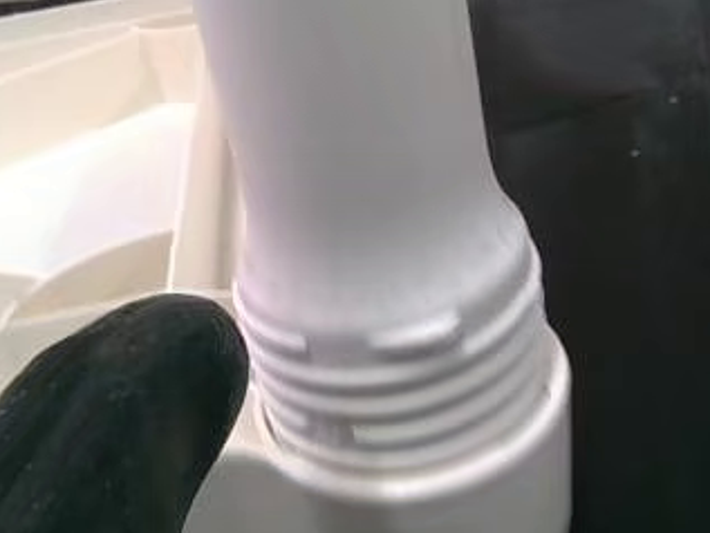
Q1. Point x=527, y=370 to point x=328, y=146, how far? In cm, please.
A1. 6.0 centimetres.

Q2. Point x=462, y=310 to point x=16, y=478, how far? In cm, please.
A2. 9.1 centimetres.

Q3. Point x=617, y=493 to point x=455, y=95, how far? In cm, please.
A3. 11.6 centimetres.

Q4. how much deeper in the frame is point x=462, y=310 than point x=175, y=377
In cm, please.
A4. 6.0 centimetres.

